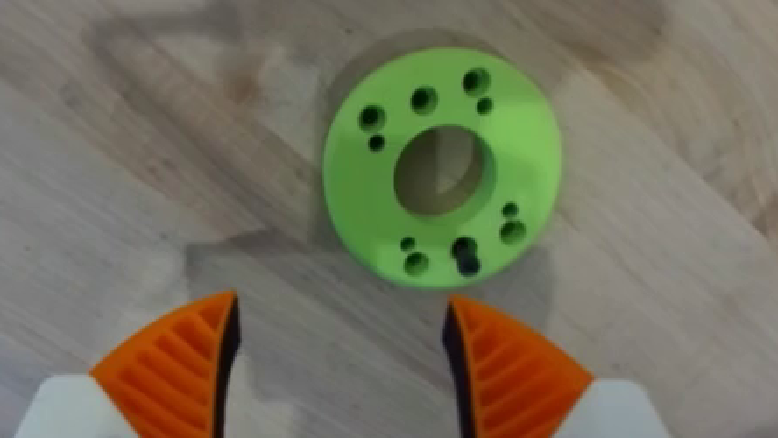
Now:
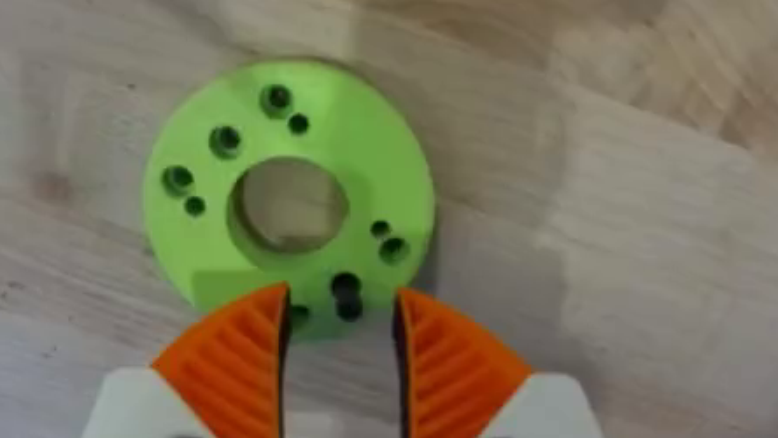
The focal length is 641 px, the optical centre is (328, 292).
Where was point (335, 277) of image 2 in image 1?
[458, 240]
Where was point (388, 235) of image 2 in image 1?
[513, 217]
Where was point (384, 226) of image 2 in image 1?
[513, 209]
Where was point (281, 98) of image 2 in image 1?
[473, 81]
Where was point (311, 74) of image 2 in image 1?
[508, 72]
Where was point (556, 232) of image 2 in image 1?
[618, 259]
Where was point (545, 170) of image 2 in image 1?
[628, 209]
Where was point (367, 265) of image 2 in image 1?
[487, 237]
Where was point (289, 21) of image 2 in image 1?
[492, 27]
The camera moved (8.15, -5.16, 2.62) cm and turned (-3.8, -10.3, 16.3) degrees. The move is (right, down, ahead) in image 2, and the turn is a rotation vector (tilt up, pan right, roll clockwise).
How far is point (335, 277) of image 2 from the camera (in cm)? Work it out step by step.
In image 1: (458, 240)
Lens distortion: small
Corrected for the turn = (458, 240) rotated by (3.8, 10.3, -16.3) degrees = (556, 140)
Disparity in x = 556 − 335 = 221 px
Pixels from centre = 556 − 328 = 228 px
Depth = (focal length × move right − pixels from centre × move ahead) / disparity = (641 × 8.15 − 228 × 2.62) / 221 = (5224.15 − 597.36) / 221 = 4626.79 / 221 = 20.9 cm
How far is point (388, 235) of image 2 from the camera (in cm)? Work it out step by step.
In image 1: (513, 217)
Lens distortion: small
Corrected for the turn = (513, 217) rotated by (3.8, 10.3, -16.3) degrees = (610, 97)
Disparity in x = 610 − 388 = 222 px
Pixels from centre = 610 − 328 = 282 px
Depth = (focal length × move right − pixels from centre × move ahead) / disparity = (641 × 8.15 − 282 × 2.62) / 222 = (5224.15 − 738.84) / 222 = 4485.31 / 222 = 20.2 cm
